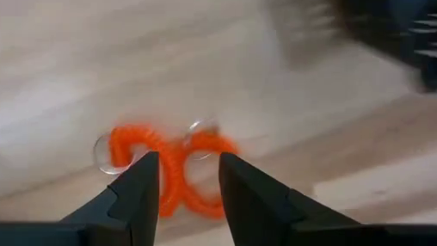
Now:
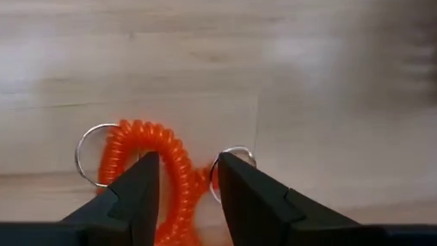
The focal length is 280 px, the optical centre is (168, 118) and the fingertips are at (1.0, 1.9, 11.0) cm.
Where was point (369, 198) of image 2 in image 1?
[315, 128]
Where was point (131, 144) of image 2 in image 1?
[128, 140]
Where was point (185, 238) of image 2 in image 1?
[184, 193]
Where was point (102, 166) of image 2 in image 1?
[111, 157]
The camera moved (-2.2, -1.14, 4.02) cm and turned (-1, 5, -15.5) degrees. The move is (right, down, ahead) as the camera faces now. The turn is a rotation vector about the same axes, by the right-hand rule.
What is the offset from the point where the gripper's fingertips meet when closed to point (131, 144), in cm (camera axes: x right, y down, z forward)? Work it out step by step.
Same point in image 1: (128, 140)
Lens distortion: small
Without the rotation = (128, 140) rotated by (1, -5, 15.5) degrees = (99, 120)
Disparity in x = 99 − 131 = -32 px
Pixels from centre = 99 − 168 = -69 px
Depth = (focal length × move right − pixels from centre × move ahead) / disparity = (280 × (-2.2) − (-69) × 4.02) / (-32) = (-616 − (-277.38)) / (-32) = -338.62 / (-32) = 10.6 cm
Right of the camera = (x − centre x) × depth / focal length = (131 − 168) × 10.6 / 280 = -1.4 cm
Down from the camera = (y − centre y) × depth / focal length = (144 − 118) × 10.6 / 280 = 1.0 cm
From the fingertips = (right, down, depth) − fingertips = (-1.4, 1.0, 10.6) − (1.0, 1.9, 11.0) = (-2.4, -0.9, -0.4) cm
Is that point where the fingertips would close? maybe
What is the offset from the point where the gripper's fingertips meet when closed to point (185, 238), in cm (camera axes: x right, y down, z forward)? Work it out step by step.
Same point in image 1: (184, 193)
Lens distortion: small
Without the rotation = (184, 193) rotated by (1, -5, 15.5) degrees = (140, 186)
Disparity in y = 186 − 238 = -52 px
Pixels from centre = 186 − 118 = 68 px
Depth = (focal length × move down − pixels from centre × move ahead) / disparity = (280 × (-1.14) − 68 × 4.02) / (-52) = (-319.2 − 273.36) / (-52) = -592.56 / (-52) = 11.4 cm
Right of the camera = (x − centre x) × depth / focal length = (185 − 168) × 11.4 / 280 = 0.7 cm
Down from the camera = (y − centre y) × depth / focal length = (238 − 118) × 11.4 / 280 = 4.9 cm
From the fingertips = (right, down, depth) − fingertips = (0.7, 4.9, 11.4) − (1.0, 1.9, 11.0) = (-0.3, 3.0, 0.4) cm
Is that point where the fingertips would close? no
